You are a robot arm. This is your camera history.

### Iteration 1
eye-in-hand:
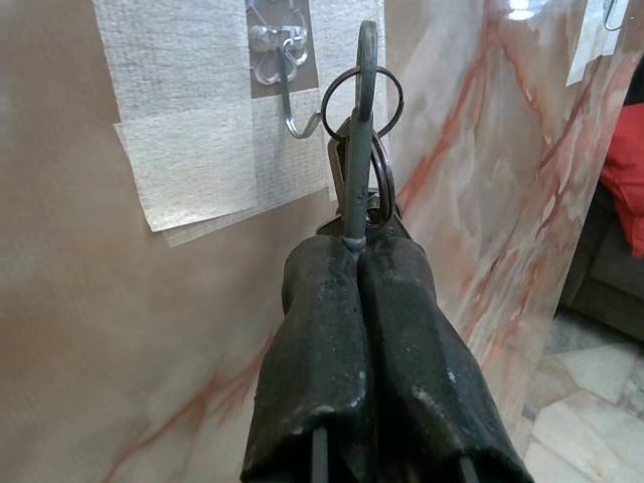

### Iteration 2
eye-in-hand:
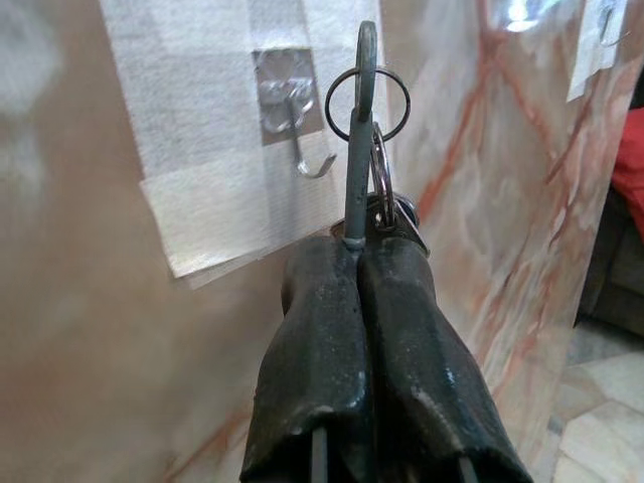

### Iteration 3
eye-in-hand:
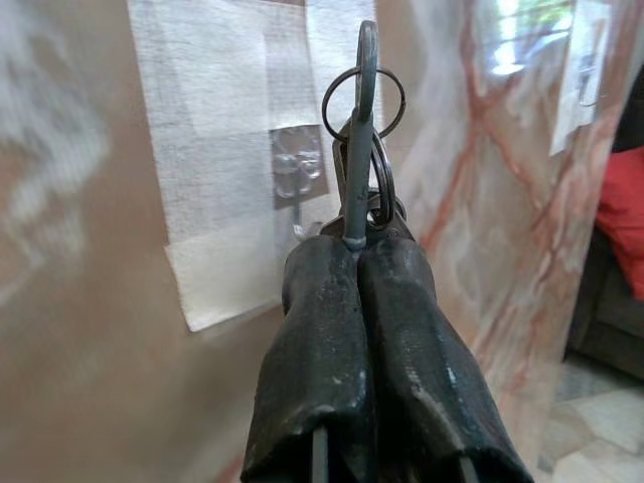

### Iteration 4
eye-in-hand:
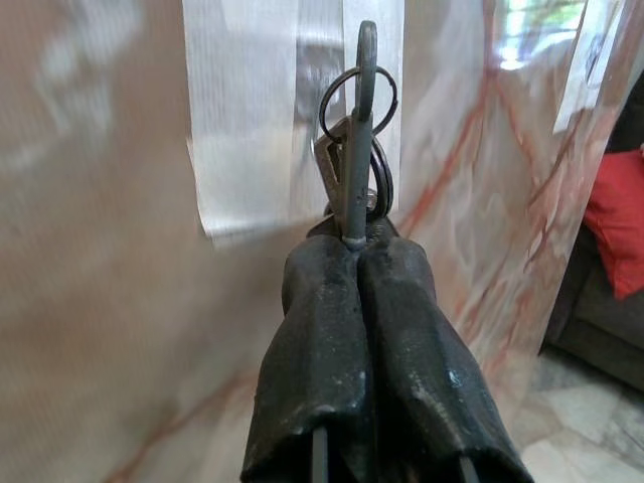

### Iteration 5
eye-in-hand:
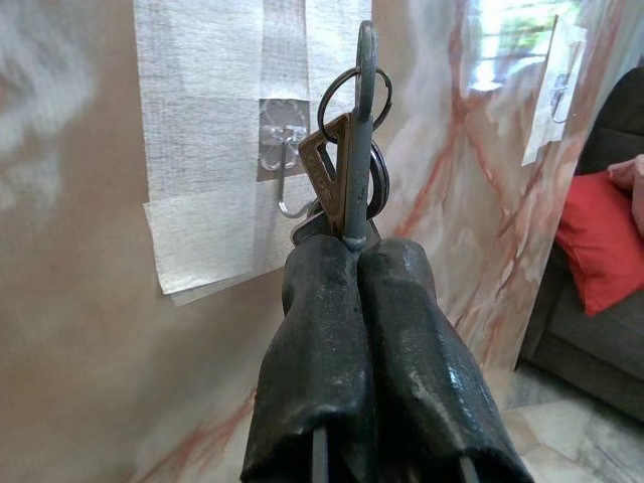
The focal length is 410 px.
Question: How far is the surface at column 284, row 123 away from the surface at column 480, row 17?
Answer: 14 cm

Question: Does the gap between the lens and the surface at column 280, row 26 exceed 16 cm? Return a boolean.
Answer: false

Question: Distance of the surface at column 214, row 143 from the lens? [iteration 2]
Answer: 11 cm

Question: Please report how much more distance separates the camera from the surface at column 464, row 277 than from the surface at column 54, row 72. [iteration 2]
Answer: 17 cm

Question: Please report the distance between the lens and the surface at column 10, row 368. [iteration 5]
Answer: 10 cm

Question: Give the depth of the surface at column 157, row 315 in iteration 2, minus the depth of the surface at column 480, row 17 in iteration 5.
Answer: -9 cm

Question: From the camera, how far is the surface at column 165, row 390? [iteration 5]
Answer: 13 cm

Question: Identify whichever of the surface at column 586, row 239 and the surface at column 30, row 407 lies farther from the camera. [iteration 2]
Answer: the surface at column 586, row 239

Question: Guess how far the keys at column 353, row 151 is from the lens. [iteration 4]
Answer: 11 cm

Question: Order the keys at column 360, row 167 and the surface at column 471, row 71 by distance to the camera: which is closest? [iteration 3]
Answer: the keys at column 360, row 167

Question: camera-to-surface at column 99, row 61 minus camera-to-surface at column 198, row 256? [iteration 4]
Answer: -3 cm

